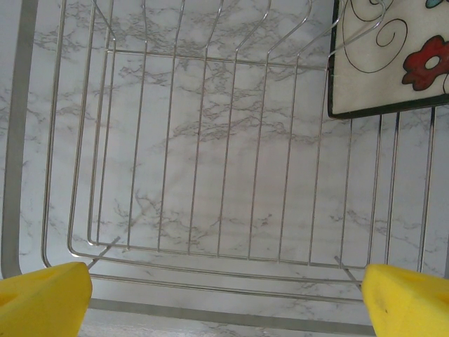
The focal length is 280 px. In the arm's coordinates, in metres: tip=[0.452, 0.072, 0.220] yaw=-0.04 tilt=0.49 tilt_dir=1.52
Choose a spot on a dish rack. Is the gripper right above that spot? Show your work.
Dish rack: pixel (250, 245)
Going straight down, the gripper lands at: (226, 216)
Error right in the picture ≈ 0.025 m
Error up in the picture ≈ -0.031 m
Picture right, in the arm's axes = (cos(yaw), sin(yaw)) = (cos(-0.04), sin(-0.04)) = (0.999, -0.040)
Picture up, in the arm's axes = (-sin(yaw), cos(yaw)) = (0.040, 0.999)
Move = error right × picture right + error up × picture up = 0.025 × (0.999, -0.040) + (-0.031) × (0.040, 0.999) = (0.024, -0.032) m
Goal = tip + move = (0.452, 0.072) + (0.024, -0.032) = (0.476, 0.040) m
Distance to move = √(0.024² + (-0.032)²) = 0.040 m
Lined up (within 0.02 m)? 0.040 ≥ 0.02, so no
